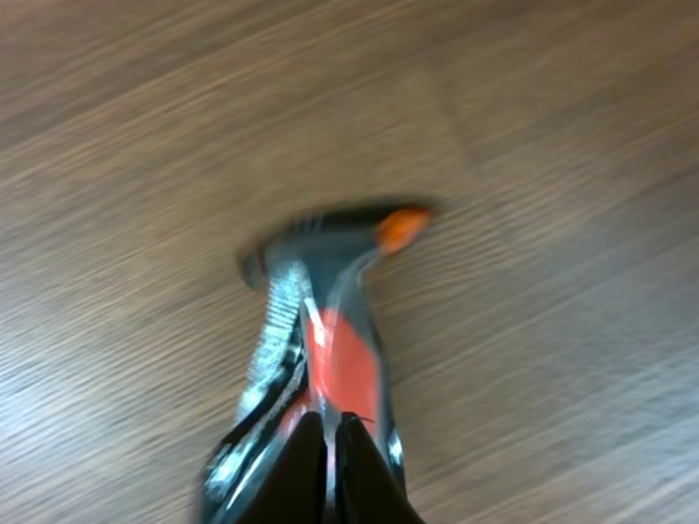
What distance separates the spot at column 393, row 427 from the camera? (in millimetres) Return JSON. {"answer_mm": 208}
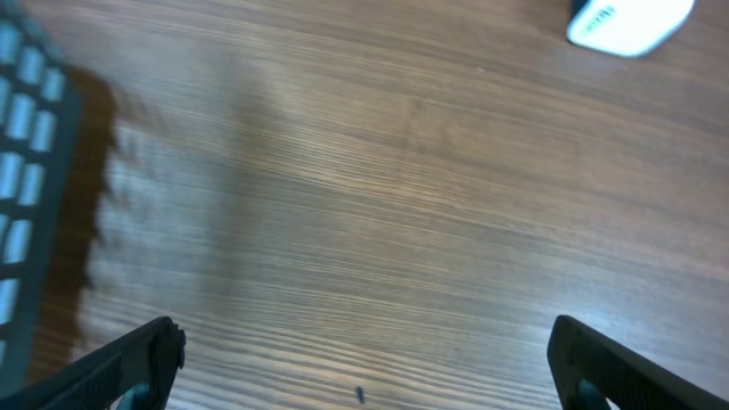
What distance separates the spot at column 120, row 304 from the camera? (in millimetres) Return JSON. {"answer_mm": 273}
